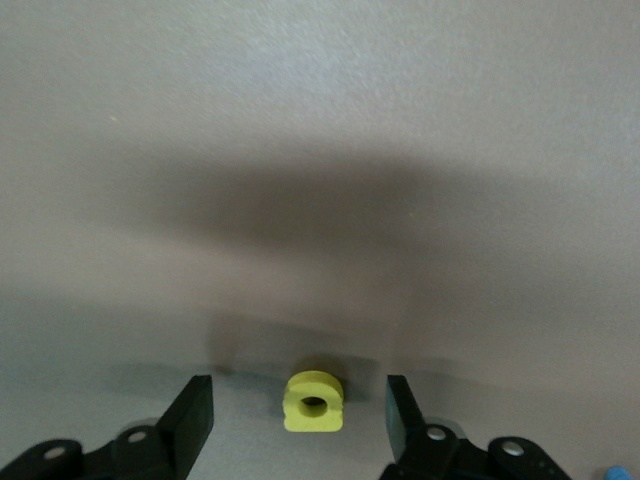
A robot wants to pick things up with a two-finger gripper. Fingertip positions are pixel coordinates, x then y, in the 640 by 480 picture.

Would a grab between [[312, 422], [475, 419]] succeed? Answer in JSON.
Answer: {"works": false, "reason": "finger_hits_object"}

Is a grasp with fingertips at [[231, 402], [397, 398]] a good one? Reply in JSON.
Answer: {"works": true}

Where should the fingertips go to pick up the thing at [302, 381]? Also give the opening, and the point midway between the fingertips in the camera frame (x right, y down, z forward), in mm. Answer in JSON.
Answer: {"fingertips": [[259, 396], [368, 397]], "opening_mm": 45, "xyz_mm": [-4, 63, 159]}

